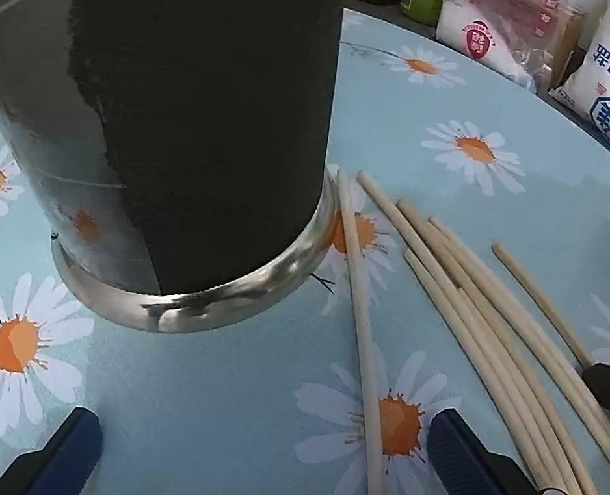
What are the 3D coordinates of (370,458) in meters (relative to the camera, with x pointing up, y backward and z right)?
(-0.061, -0.105, 0.021)

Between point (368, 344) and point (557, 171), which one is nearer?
point (368, 344)

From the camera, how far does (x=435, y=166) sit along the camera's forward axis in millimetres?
189

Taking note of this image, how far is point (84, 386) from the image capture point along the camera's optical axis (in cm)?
10.9

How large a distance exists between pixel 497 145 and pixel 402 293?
12.9 cm

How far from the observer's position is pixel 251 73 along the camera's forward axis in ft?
0.253

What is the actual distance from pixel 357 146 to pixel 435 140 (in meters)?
0.046

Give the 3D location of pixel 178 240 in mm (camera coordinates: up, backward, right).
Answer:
(2, -103, -33)

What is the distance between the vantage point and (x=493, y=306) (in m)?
0.144

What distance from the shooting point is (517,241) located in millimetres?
165

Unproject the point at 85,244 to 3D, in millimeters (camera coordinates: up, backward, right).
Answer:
(2, -105, -63)

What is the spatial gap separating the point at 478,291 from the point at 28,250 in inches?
7.22

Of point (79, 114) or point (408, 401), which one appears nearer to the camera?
point (79, 114)

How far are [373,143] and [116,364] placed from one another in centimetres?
15.3

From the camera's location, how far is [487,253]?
0.158 metres

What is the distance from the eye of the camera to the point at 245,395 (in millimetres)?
114

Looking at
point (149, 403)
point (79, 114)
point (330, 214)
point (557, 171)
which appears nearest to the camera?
point (79, 114)

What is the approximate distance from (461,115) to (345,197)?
0.116 meters

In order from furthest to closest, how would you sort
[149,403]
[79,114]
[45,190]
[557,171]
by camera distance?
[557,171], [149,403], [45,190], [79,114]

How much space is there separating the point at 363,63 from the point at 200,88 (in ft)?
0.695

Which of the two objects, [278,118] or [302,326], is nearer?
[278,118]

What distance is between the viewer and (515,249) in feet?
0.533

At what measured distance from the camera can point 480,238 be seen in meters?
0.163
